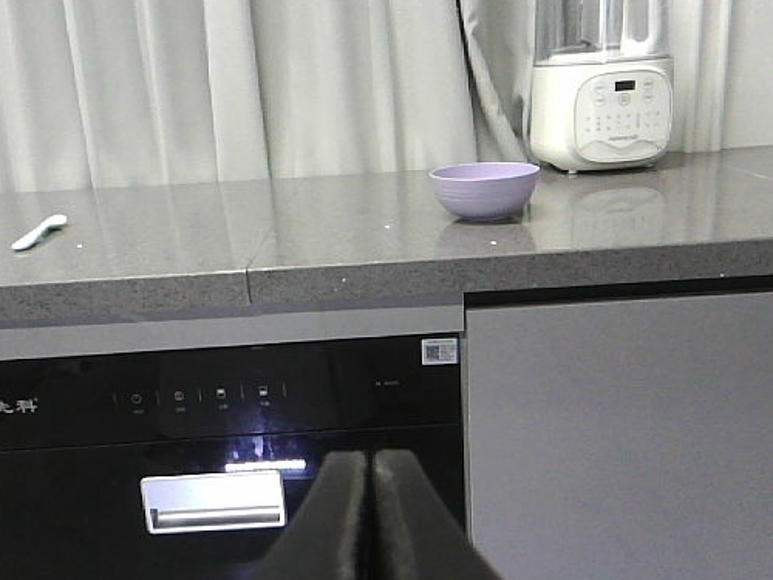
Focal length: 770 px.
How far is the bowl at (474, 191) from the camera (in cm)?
92.1
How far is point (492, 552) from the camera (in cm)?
93.9
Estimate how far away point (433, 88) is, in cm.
137.7
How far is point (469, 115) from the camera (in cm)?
138.2
